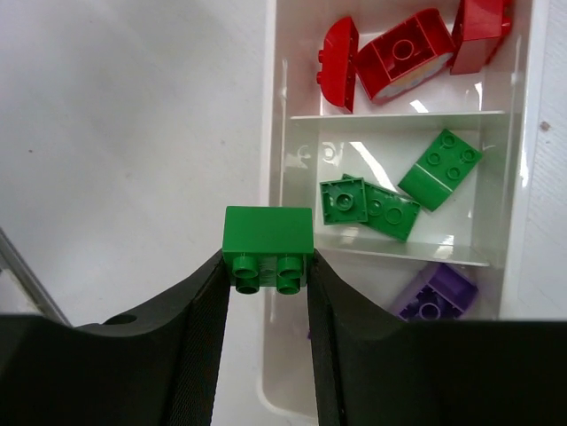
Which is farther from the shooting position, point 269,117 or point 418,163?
point 418,163

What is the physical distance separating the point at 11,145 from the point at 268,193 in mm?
414

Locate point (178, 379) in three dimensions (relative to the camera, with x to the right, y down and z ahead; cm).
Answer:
(-2.2, 3.4, 7.4)

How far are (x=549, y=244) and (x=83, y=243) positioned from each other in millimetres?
456

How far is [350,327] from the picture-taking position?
2.70 inches

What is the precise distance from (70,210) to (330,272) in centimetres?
40.2

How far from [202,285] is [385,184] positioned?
0.208 metres

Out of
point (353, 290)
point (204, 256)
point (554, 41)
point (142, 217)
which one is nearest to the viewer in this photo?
point (353, 290)

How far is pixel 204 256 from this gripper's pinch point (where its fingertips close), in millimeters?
212

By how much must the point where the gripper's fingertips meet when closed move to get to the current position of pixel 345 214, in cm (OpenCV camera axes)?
(5.2, -1.9, 10.7)

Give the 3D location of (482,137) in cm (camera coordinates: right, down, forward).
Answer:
(13.8, -5.6, 24.0)

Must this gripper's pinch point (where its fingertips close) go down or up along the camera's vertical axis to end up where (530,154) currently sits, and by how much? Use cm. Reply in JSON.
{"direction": "up", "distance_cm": 4.7}

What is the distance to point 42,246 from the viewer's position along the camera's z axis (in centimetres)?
43.5

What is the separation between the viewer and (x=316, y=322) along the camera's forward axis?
0.101 metres

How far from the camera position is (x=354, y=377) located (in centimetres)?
5.6

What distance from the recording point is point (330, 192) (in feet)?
0.845

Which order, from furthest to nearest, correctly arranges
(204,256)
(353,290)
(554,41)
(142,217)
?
(142,217), (204,256), (554,41), (353,290)

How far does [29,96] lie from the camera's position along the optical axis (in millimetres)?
420

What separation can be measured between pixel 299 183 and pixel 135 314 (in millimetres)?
190

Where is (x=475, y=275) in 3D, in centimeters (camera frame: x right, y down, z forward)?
(13.0, 3.9, 23.4)

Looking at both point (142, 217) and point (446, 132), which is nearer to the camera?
point (446, 132)

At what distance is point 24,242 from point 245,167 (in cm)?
33.7

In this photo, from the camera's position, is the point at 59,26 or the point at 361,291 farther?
the point at 59,26

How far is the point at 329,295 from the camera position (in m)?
0.095

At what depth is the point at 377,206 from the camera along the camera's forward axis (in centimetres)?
26.4

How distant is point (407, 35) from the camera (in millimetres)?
226

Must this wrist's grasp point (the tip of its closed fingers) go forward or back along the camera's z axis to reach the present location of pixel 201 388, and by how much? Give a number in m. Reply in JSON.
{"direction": "back", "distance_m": 0.055}
